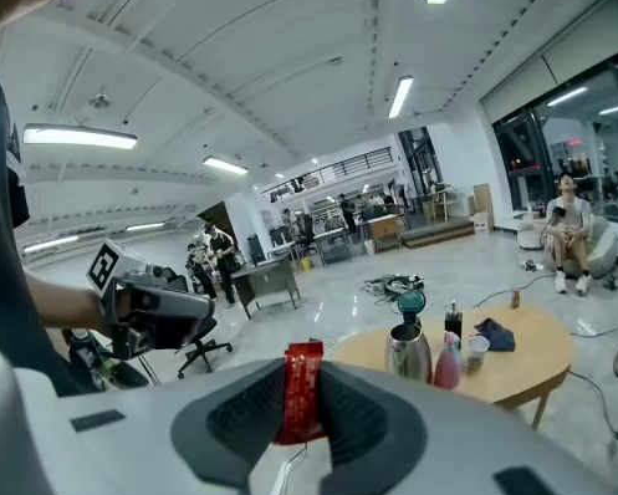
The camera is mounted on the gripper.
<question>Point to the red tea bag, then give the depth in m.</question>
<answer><301, 401>, 0.09 metres</answer>
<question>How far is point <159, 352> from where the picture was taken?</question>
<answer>Estimated at 2.12 metres.</answer>
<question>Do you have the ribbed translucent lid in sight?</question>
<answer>No</answer>
